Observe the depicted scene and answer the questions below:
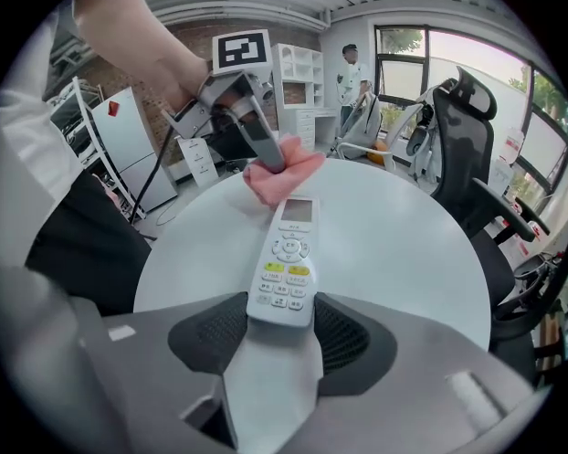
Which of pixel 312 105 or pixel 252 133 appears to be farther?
pixel 312 105

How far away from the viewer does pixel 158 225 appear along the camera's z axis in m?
1.237

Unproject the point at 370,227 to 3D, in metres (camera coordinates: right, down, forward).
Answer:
(0.107, 0.001, 0.155)

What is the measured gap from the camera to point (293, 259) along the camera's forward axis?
117mm

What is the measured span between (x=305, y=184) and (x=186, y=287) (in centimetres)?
22.9

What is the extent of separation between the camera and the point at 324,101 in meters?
2.145

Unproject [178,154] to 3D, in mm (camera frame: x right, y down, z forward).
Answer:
(-1575, -1081, 1617)

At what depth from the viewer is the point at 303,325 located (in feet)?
0.300

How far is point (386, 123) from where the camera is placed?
1931 millimetres

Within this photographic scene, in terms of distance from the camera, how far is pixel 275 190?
0.166 m

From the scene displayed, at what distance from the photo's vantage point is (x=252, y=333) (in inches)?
3.59

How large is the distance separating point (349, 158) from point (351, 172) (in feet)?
2.374

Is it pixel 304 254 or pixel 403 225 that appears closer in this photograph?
pixel 304 254

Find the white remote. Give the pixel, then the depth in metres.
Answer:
[286, 261], 0.116 metres

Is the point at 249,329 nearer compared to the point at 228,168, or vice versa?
the point at 249,329

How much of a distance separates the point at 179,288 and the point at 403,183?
0.394m

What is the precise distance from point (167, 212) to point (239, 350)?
1.905m

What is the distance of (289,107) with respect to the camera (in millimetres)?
1902

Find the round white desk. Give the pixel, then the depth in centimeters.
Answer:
(403, 234), 14.2 centimeters
